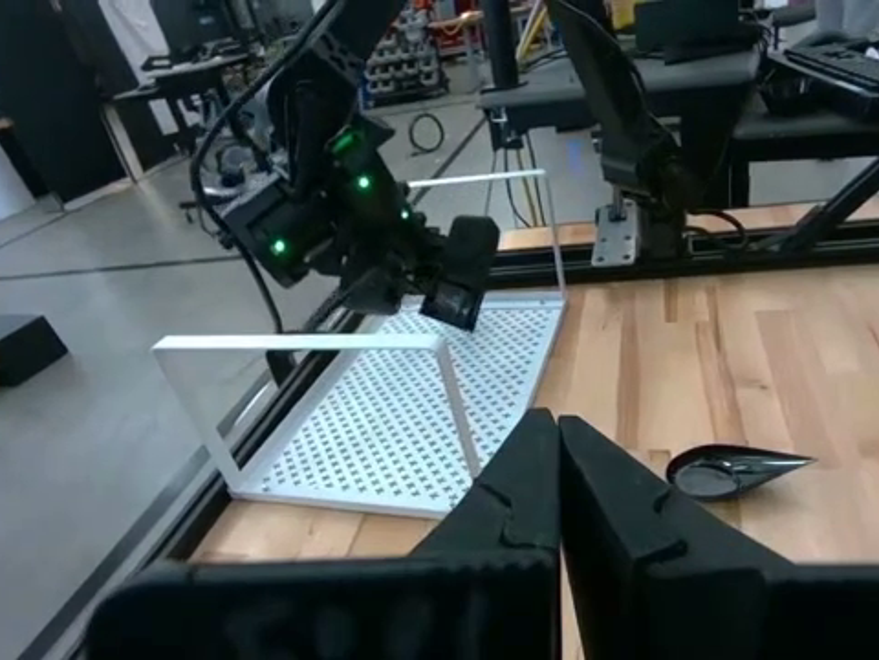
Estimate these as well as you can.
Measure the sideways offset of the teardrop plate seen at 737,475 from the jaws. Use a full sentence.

The left/right gap between the gripper fingers and the teardrop plate seen at 737,475 measures 14.5 cm to the right.

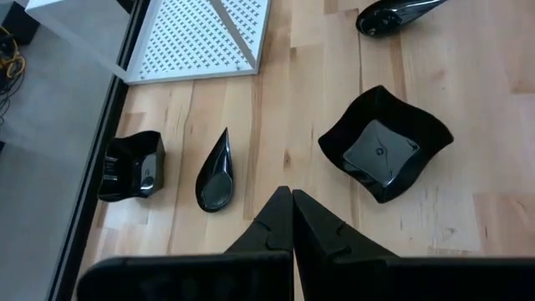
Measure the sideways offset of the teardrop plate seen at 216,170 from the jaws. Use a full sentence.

The left/right gap between the gripper fingers and the teardrop plate seen at 216,170 measures 7.3 cm to the left.

